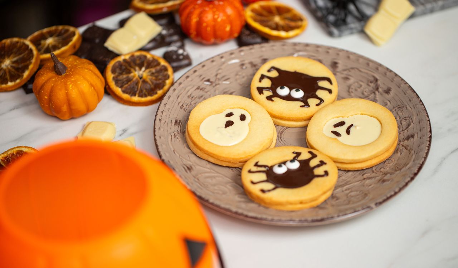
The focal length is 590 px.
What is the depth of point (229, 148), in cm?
43.8
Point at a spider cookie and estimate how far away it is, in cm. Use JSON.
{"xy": [289, 178], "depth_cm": 41.5}
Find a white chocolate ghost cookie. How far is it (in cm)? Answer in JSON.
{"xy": [229, 130], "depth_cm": 45.0}
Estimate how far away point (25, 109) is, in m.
0.514
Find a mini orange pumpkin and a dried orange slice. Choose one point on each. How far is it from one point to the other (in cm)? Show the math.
Mini orange pumpkin: pixel (68, 87), depth ≈ 47.5 cm
Dried orange slice: pixel (138, 78), depth ≈ 51.6 cm
Difference in the image plane ≈ 5.1 cm
Depth difference = 51.6 - 47.5 = 4.1 cm
Distance = sqrt(difference in the image plane^2 + depth difference^2) = sqrt(5.1^2 + 4.1^2) = 6.5 cm
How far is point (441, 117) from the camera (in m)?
0.504
